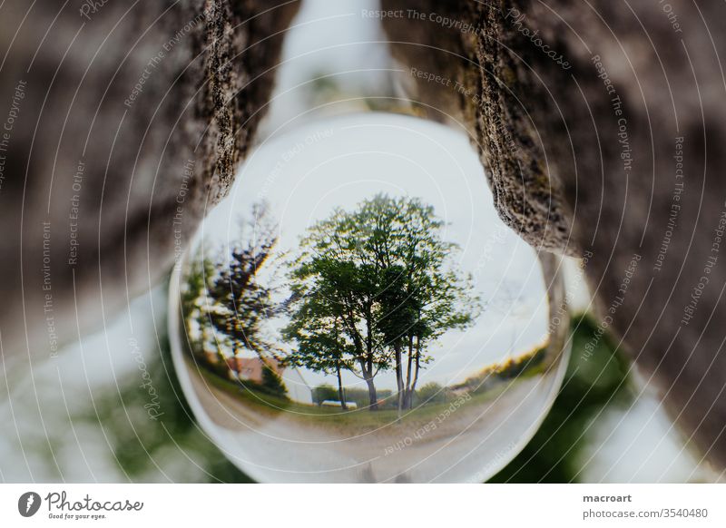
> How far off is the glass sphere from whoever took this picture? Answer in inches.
About 3.7 inches
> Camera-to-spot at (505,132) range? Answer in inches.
About 4.0 inches
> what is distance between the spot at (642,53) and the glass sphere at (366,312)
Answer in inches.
About 2.8 inches
